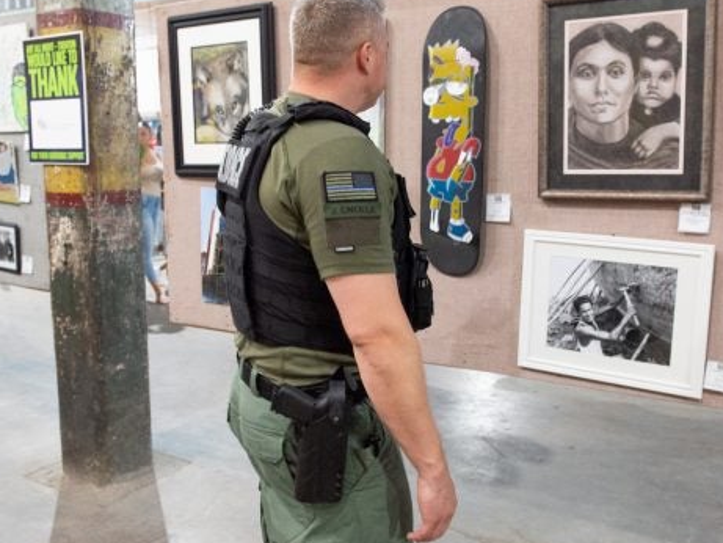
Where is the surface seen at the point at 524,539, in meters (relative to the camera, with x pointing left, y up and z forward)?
(-0.59, -0.97, 2.70)

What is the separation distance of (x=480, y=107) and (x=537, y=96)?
193 mm

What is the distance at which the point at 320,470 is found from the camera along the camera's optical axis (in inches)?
52.8

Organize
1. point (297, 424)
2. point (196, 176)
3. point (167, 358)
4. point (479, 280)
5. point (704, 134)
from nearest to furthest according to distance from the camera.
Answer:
point (297, 424)
point (704, 134)
point (479, 280)
point (196, 176)
point (167, 358)

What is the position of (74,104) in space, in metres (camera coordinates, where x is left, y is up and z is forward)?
(1.14, 0.67, 2.90)

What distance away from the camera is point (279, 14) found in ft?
9.44

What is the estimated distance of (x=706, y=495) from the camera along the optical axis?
3058 mm

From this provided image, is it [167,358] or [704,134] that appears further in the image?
[167,358]

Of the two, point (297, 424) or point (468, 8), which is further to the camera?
point (468, 8)

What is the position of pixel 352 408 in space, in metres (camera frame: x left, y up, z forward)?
(0.02, -0.26, 1.38)

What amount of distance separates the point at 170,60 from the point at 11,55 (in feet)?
4.44

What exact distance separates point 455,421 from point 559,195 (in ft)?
6.04

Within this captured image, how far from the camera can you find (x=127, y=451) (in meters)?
3.17

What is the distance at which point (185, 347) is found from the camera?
526cm

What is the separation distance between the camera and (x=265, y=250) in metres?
1.36

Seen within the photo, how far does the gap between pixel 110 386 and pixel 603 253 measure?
2.02m

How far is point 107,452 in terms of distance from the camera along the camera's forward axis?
3.09 m

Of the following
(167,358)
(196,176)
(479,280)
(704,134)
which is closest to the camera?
(704,134)

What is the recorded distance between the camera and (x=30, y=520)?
2.85m

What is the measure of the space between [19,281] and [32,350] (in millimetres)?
957

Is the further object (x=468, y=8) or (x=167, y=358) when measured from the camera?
(x=167, y=358)

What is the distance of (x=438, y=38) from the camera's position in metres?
2.55

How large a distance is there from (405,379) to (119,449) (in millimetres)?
2247
